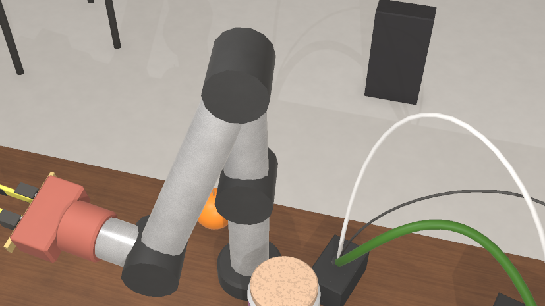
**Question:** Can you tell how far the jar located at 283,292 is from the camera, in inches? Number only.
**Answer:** 30

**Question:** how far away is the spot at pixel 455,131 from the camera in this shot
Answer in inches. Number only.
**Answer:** 89

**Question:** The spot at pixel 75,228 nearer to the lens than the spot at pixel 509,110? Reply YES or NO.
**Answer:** YES

